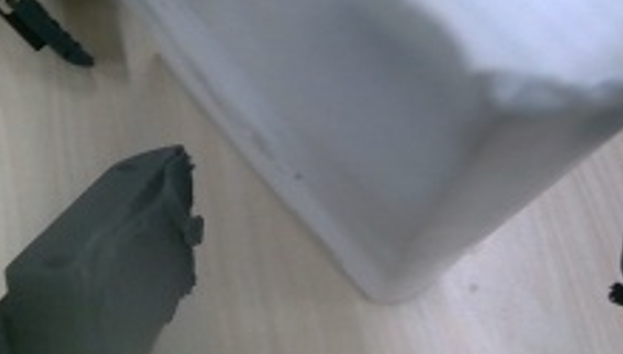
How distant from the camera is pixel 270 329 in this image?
0.803ft

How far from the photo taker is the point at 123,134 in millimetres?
271

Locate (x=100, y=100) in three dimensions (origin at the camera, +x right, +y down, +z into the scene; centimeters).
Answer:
(-9.2, -3.4, 27.5)

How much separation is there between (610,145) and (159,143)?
0.19 m

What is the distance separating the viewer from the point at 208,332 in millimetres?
246

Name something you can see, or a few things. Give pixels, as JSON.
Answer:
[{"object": "book", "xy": [420, 89]}]

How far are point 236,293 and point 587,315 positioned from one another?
139 millimetres

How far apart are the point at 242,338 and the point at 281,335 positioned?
0.050ft

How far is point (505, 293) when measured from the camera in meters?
0.24

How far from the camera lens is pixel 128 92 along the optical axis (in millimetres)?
276

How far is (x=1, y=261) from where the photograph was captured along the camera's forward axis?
0.26 meters

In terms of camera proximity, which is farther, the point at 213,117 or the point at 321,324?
the point at 213,117

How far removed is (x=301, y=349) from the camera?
24.2cm

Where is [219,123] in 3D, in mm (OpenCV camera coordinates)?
(-38, -23, 264)

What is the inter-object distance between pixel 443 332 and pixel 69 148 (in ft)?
0.57

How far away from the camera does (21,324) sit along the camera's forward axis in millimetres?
68
